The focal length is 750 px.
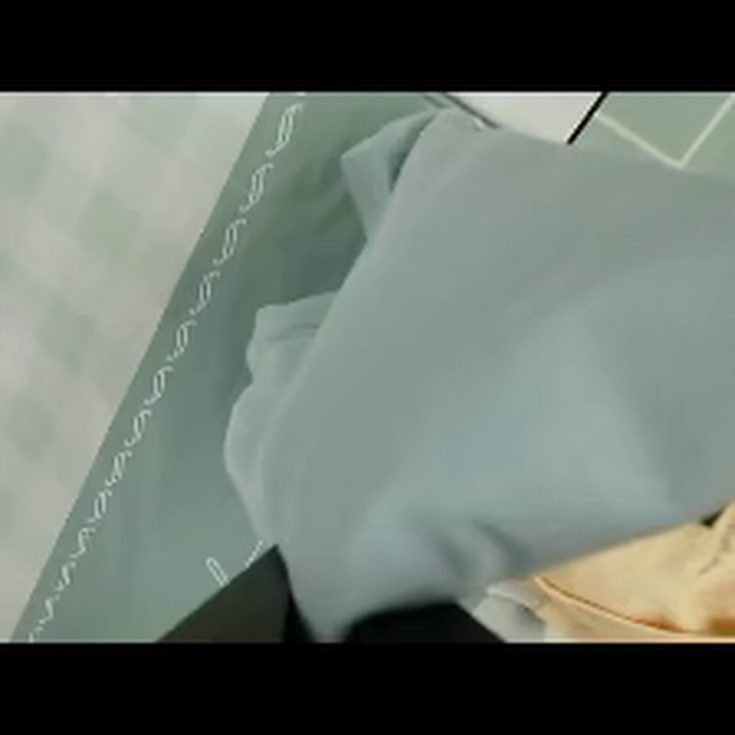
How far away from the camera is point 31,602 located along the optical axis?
59.2cm

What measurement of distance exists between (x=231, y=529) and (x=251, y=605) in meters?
0.366

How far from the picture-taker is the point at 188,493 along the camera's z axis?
1.686 ft

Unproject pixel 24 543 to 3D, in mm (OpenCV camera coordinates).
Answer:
(-227, 104, 582)

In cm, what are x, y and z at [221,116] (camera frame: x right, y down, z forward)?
(-5.7, -17.3, 44.4)

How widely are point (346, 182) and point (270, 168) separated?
48 millimetres

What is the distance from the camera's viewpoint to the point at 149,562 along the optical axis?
0.540 metres

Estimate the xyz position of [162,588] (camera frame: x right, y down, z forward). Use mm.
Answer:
(-112, 130, 540)

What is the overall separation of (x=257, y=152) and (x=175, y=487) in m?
0.227

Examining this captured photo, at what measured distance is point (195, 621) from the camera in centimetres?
13.8

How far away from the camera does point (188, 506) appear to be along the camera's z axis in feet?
1.694

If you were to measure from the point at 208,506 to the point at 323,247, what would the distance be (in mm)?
192

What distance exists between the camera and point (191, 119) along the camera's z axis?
0.452 meters

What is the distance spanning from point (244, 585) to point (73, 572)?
1.496ft

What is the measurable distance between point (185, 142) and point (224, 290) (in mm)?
91

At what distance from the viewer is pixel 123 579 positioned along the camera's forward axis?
0.553 m

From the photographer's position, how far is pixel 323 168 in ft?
1.396

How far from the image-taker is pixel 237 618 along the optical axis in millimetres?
138
